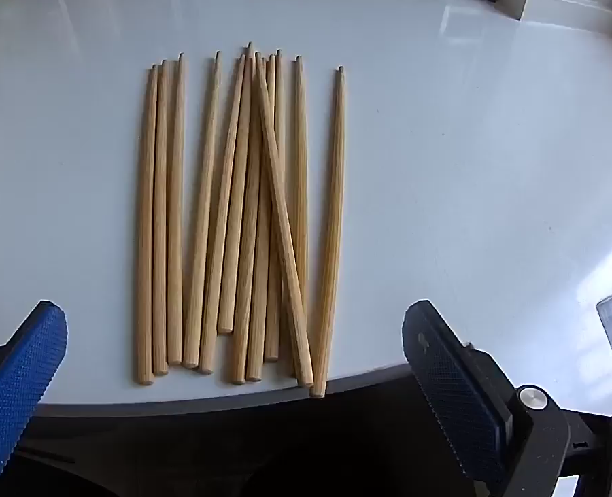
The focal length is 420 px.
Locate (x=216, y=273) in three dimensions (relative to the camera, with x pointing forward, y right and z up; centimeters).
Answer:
(19.5, -4.2, -1.2)

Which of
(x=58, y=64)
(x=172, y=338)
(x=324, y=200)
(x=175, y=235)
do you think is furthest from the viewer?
(x=58, y=64)

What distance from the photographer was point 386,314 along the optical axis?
0.20 m

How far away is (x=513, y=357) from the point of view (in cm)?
18.8

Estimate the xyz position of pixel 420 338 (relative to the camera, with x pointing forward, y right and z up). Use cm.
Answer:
(10.6, 3.0, -2.4)

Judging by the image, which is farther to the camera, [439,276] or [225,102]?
[225,102]

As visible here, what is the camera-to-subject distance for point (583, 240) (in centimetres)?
23.2

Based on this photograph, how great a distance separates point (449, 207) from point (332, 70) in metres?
0.14

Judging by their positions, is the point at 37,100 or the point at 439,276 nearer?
the point at 439,276

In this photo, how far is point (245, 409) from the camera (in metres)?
0.17

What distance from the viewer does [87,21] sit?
0.33m

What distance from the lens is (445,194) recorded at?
241 mm

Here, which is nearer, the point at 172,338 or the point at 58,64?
the point at 172,338

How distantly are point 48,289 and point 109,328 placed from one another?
42mm

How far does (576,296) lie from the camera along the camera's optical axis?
8.24 inches

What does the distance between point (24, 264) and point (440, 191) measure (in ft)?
0.79

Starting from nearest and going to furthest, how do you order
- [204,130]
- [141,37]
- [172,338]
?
[172,338], [204,130], [141,37]

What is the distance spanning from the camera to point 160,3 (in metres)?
0.36

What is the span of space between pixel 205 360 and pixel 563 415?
141 millimetres

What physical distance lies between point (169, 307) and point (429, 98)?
0.23 metres

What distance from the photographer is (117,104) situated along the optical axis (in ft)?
0.86

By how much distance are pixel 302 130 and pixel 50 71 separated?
0.751 feet

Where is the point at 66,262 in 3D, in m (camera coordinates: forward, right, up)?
(0.194, -0.124, -0.010)
